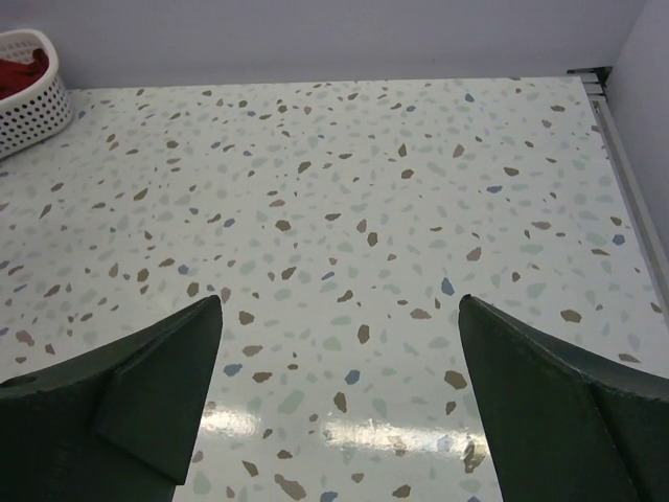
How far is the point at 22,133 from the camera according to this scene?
24.46 inches

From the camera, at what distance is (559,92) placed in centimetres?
59.6

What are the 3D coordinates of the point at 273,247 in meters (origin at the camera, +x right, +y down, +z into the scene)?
(-0.083, -0.012, 0.491)

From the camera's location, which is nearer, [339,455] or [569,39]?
[339,455]

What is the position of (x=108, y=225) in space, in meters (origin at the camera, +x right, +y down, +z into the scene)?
(-0.310, -0.042, 0.539)

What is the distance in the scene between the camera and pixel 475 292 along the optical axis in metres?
0.431

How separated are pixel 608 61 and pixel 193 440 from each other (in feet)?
2.509

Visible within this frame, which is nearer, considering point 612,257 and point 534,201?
point 612,257

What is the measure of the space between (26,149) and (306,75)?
46.8 cm

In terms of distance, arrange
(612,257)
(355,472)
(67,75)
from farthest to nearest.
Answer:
(67,75) → (612,257) → (355,472)

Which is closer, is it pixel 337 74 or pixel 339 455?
pixel 339 455

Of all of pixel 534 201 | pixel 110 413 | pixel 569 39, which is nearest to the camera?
pixel 110 413

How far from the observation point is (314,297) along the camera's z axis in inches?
17.61

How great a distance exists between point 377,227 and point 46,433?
44.4 cm

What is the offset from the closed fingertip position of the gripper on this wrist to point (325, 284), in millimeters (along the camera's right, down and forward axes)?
(-18, 12, 305)

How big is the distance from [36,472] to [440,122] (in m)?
0.598

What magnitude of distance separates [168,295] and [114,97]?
448 mm

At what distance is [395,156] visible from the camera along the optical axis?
0.556 m

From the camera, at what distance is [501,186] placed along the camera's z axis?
0.508 meters

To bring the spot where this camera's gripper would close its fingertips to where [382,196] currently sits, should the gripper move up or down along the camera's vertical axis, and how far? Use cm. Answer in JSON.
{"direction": "up", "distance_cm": 9.5}

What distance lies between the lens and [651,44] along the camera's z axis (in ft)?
1.760

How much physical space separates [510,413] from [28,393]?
102 mm

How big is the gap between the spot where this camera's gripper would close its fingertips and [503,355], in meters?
0.061

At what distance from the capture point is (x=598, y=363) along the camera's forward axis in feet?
0.282

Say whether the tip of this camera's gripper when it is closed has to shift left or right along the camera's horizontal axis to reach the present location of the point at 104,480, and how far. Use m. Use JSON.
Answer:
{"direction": "left", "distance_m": 0.044}

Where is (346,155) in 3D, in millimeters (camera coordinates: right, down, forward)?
(5, -141, 567)

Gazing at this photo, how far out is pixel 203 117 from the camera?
25.55 inches
